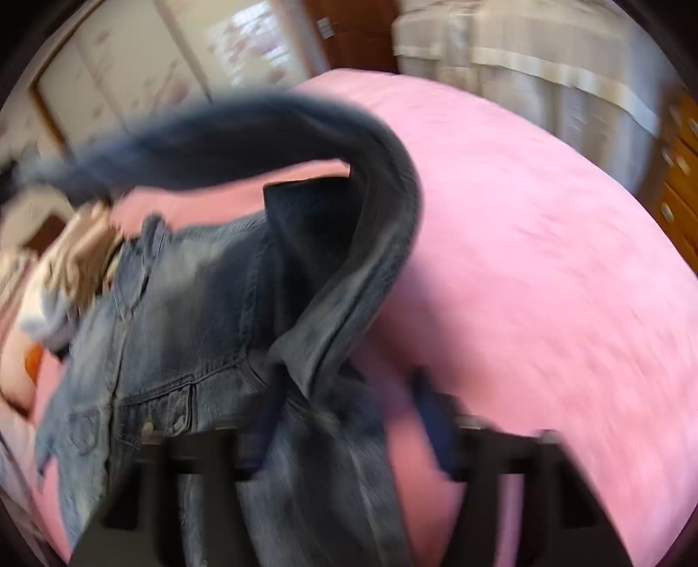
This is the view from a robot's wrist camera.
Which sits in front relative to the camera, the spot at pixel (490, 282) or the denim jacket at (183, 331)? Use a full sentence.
For the spot at pixel (490, 282) versus the denim jacket at (183, 331), closer to the camera is the spot at pixel (490, 282).
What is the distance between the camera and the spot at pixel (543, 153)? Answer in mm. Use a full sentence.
The camera sees the spot at pixel (543, 153) at a depth of 209mm.
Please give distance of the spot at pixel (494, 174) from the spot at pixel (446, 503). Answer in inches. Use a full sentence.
The spot at pixel (494, 174) and the spot at pixel (446, 503) are 10.2in apart.
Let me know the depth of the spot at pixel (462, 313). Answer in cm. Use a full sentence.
The camera sees the spot at pixel (462, 313) at a depth of 14.6cm.
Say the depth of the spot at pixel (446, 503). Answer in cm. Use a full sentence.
The range from the camera to the spot at pixel (446, 503) is 9.4cm.
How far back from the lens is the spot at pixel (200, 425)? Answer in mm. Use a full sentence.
The distance between the lens and the spot at pixel (200, 425) is 156mm.
